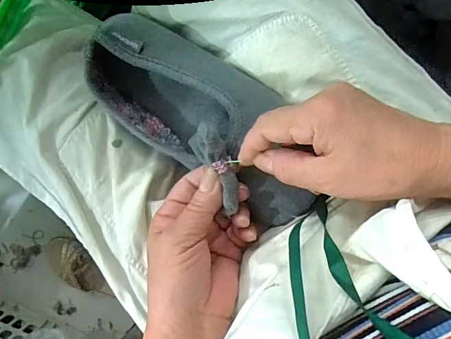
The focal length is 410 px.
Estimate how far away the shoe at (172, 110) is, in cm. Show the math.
Opposite edges: (94, 36), (314, 196)
Actual size parallel to the image plane ≈ 22.4 cm
Apparent size = √((314 - 94)² + (196 - 36)²) = 272 px
Distance = focal length · actual size / apparent size = 410 · 22.4 / 272 = 33.8 cm
